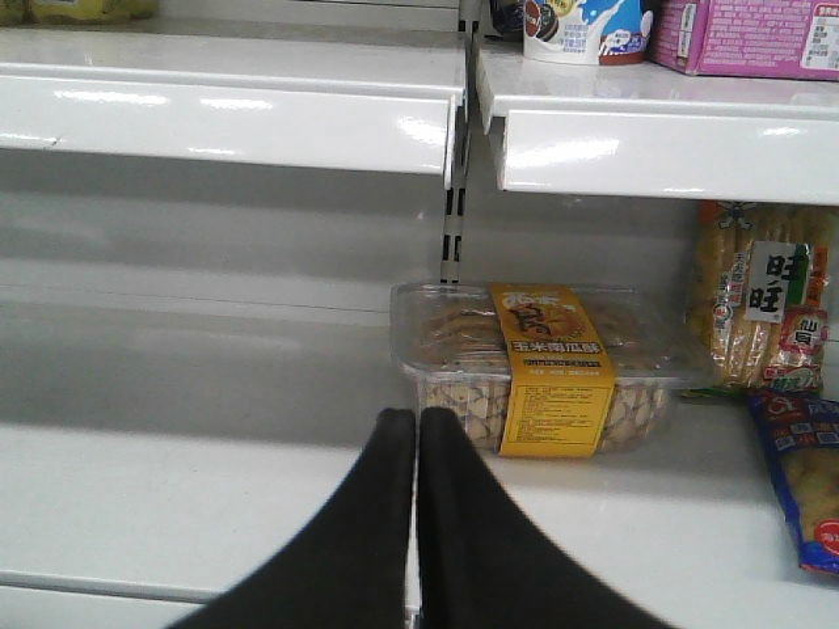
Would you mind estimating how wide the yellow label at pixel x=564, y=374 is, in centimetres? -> About 7.3 cm.
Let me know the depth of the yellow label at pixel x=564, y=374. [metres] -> About 0.454 m.
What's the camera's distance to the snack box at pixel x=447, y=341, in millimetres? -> About 498 mm.
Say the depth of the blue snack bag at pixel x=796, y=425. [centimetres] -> About 50.8 cm.
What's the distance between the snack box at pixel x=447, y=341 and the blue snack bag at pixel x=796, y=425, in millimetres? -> About 280 mm.
